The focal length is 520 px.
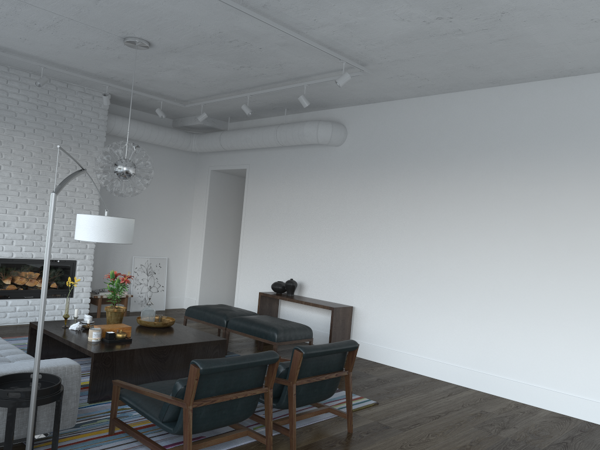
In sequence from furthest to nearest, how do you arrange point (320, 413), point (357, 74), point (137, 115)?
point (137, 115) → point (357, 74) → point (320, 413)

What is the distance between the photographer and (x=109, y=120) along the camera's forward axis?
7.49 metres

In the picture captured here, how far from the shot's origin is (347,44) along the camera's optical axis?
187 inches

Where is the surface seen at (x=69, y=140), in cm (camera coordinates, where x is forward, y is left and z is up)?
(700, 311, 113)

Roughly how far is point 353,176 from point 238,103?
1.95 meters

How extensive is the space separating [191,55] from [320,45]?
1.52m

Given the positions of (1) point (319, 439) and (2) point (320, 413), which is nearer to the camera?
(1) point (319, 439)

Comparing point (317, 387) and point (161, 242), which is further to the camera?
point (161, 242)

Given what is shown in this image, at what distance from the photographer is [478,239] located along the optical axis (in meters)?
5.57

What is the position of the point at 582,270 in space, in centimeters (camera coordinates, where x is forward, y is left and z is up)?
(485, -264, -43)

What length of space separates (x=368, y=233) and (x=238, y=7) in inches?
134

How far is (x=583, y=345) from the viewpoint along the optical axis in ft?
15.7

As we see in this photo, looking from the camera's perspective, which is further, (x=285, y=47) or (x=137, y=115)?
(x=137, y=115)

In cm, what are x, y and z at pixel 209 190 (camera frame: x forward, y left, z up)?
(894, 156, 59)

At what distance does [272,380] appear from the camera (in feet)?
11.0

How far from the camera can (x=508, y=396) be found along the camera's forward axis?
521 centimetres

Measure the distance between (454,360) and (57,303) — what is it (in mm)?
5134

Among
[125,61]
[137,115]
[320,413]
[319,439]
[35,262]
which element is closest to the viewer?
[319,439]

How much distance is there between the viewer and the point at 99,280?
801cm

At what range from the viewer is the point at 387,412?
448 cm

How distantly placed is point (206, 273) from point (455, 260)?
15.3ft

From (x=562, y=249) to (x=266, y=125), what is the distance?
4666 millimetres

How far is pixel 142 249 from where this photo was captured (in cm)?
851
